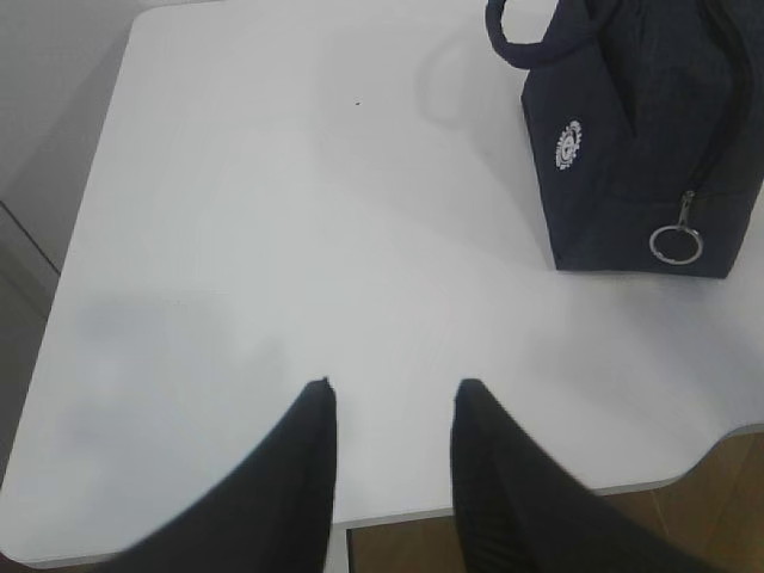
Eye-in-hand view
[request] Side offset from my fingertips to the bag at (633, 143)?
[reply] Estimate: 0.147 m to the right.
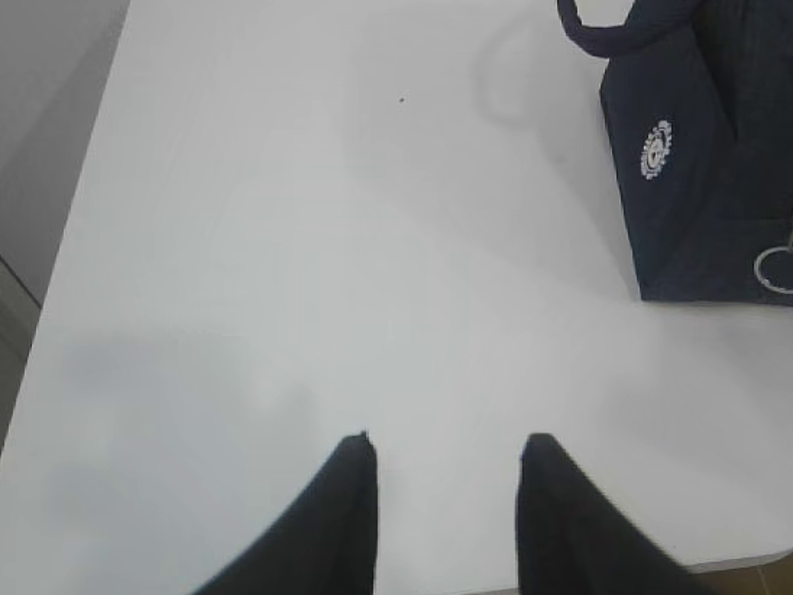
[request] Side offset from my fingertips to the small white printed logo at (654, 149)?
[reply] Estimate: 0.131 m to the right.
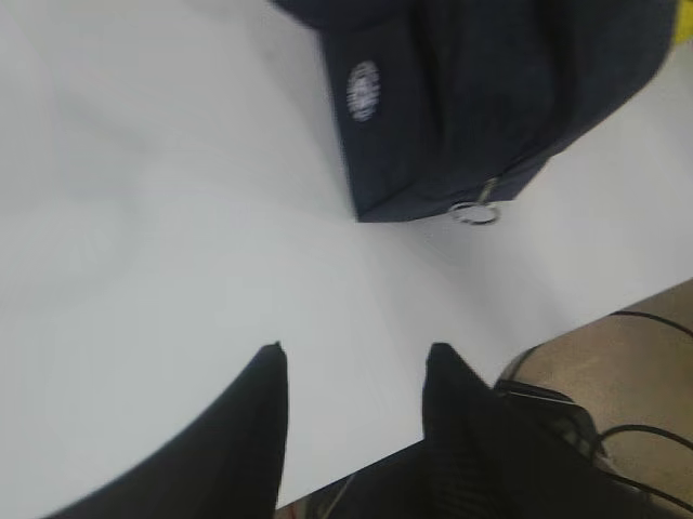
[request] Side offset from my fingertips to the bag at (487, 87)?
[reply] Estimate: 0.061 m to the right.
